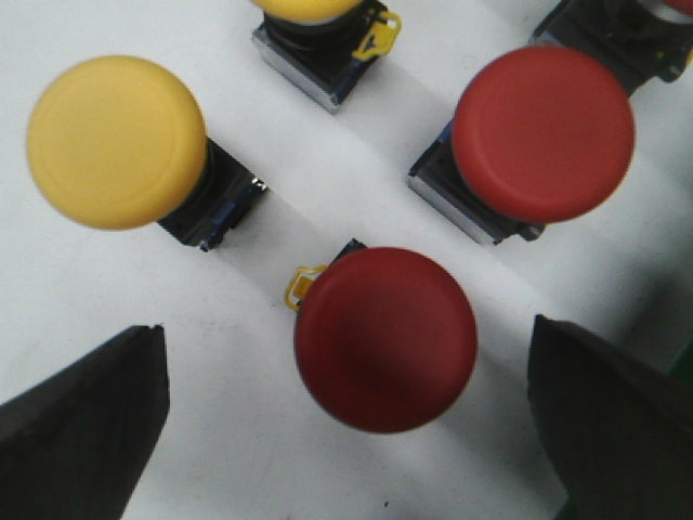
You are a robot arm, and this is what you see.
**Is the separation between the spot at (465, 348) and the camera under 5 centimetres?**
No

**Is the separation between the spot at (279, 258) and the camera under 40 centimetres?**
Yes

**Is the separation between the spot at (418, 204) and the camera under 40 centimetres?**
Yes

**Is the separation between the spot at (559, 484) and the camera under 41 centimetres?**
Yes

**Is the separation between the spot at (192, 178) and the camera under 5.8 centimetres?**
No

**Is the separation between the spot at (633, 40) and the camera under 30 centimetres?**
Yes

